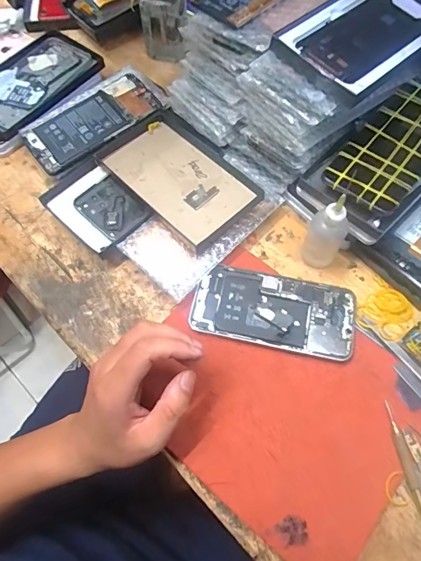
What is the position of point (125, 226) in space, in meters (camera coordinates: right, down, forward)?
(-0.091, -0.058, 0.445)

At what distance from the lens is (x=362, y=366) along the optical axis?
15.44 inches

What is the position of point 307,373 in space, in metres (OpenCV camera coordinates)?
(0.092, 0.088, 0.392)

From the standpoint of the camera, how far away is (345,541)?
33.2 cm

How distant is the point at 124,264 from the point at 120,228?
1.54 inches

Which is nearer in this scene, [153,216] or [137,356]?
[137,356]

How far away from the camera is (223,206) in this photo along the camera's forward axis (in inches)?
17.19

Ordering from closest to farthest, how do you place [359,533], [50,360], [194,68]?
[359,533] < [194,68] < [50,360]

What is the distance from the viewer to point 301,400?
38.2 centimetres

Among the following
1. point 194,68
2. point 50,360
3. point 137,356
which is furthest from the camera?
point 50,360

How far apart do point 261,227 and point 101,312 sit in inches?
7.89

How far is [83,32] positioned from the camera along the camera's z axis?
0.603m

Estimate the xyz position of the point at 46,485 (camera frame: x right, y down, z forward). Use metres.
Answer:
(-0.136, 0.169, 0.341)

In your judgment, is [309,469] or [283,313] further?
[283,313]

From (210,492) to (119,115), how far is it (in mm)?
427

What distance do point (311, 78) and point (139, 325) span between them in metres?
0.262

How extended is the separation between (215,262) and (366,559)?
0.949ft

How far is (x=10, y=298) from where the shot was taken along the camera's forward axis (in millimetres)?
1119

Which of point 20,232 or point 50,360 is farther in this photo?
point 50,360

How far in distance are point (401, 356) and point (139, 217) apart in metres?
0.302

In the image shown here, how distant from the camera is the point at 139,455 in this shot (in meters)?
0.319

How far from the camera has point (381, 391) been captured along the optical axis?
38.1 cm

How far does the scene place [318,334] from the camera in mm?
405
